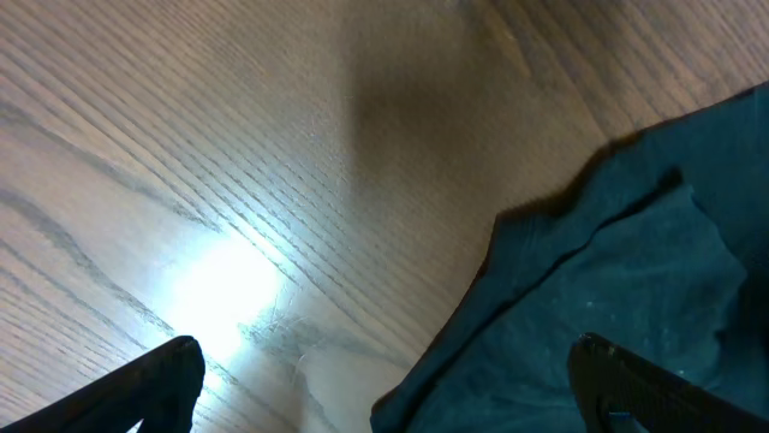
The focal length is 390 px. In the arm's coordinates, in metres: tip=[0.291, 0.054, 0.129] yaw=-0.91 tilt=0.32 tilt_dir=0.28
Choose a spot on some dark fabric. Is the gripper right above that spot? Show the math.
Dark fabric: at (655, 248)
Going straight down, the gripper lands at: (357, 235)
Offset right in the picture ≈ 0.192 m
Offset up in the picture ≈ -0.012 m
Picture right, in the arm's axes = (cos(yaw), sin(yaw)) = (cos(-0.91), sin(-0.91)) = (0.614, -0.790)
Picture up, in the arm's axes = (-sin(yaw), cos(yaw)) = (0.790, 0.614)
Move = offset right · picture right + offset up · picture up = 0.192 · (0.614, -0.790) + (-0.012) · (0.790, 0.614) = (0.108, -0.159) m
Target = tip + move = (0.291, 0.054) + (0.108, -0.159) = (0.399, -0.105) m
Distance to move = √(0.108² + (-0.159)²) = 0.192 m
Lined up (within 0.02 m)? 0.192 ≥ 0.02, so no
